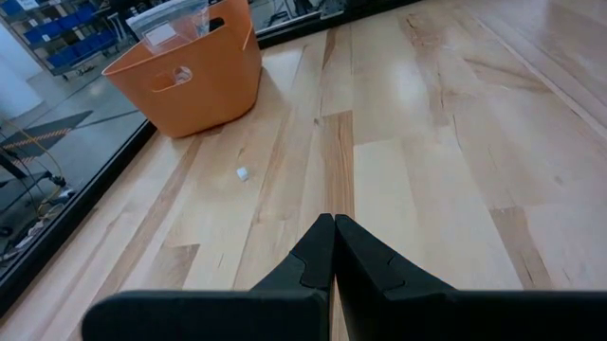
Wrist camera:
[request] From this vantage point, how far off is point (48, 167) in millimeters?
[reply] Approximately 2749 mm
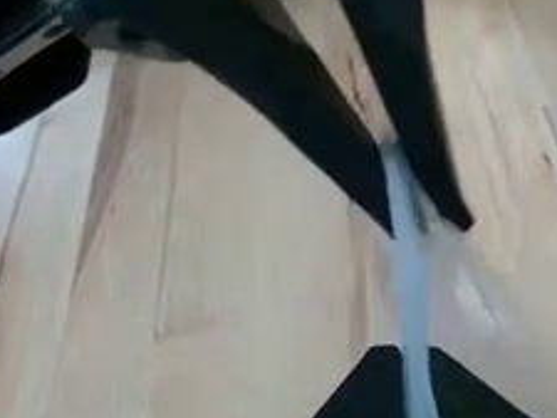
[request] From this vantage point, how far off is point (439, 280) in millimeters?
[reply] Approximately 325 mm
